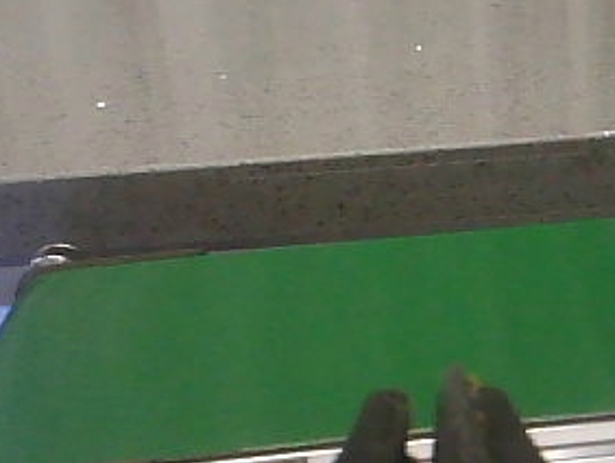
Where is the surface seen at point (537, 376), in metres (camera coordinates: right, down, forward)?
(0.077, 0.049, 0.352)

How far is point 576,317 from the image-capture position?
0.384m

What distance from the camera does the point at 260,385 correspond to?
14.56 inches

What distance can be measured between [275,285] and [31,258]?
0.148 metres

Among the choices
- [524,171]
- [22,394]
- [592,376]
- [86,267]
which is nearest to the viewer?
[592,376]

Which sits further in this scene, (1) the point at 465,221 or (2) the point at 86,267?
(1) the point at 465,221

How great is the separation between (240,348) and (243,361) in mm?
11

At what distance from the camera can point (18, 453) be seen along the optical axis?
349mm

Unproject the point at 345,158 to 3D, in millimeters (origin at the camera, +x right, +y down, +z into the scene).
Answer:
(18, -34, 504)

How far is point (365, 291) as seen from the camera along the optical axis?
424 mm

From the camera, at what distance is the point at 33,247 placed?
526mm

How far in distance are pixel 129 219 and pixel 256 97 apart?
0.409ft

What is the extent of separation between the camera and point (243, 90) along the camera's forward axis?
2.045 feet

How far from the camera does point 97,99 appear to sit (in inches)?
24.75

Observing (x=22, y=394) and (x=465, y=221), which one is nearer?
(x=22, y=394)

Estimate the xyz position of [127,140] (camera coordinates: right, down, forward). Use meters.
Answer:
(-0.089, -0.045, 0.549)

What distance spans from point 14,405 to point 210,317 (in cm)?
7.8

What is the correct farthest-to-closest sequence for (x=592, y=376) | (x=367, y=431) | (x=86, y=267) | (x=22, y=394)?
(x=86, y=267) > (x=22, y=394) > (x=592, y=376) > (x=367, y=431)

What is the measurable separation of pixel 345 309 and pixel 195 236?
0.433 feet

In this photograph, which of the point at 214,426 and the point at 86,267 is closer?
the point at 214,426

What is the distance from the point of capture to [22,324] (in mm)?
430

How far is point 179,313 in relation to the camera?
424mm

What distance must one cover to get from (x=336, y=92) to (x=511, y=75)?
0.101 m
